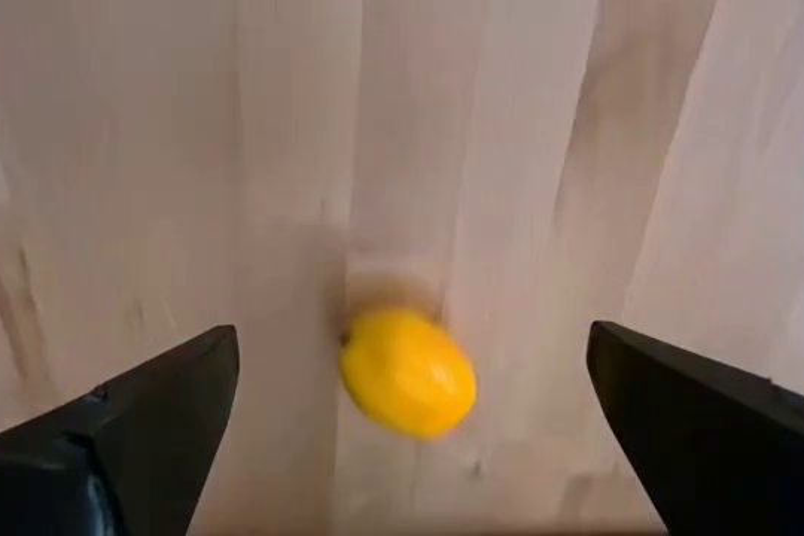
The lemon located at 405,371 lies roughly 9.7cm from the fingertips.
